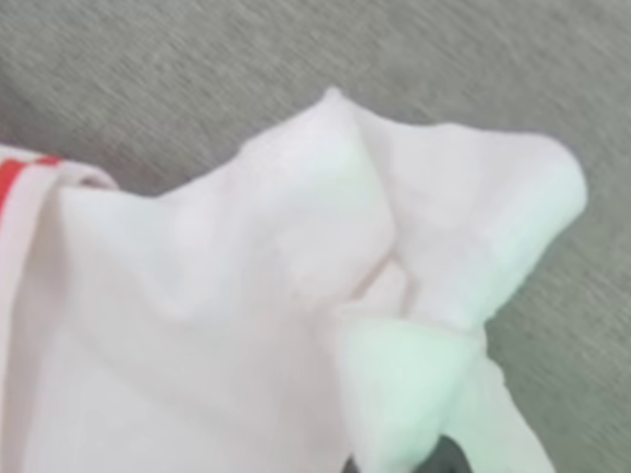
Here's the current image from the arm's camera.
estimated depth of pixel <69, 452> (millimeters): 118
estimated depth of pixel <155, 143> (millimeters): 156
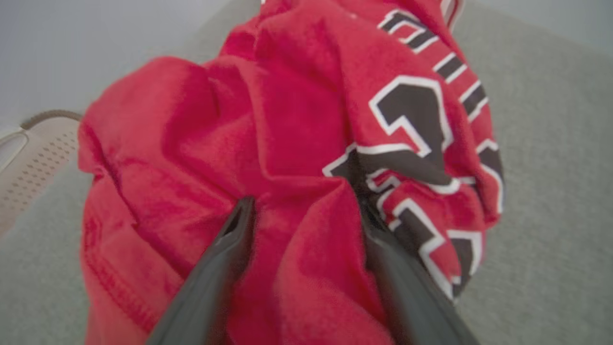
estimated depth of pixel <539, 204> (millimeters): 119
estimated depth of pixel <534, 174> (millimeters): 127
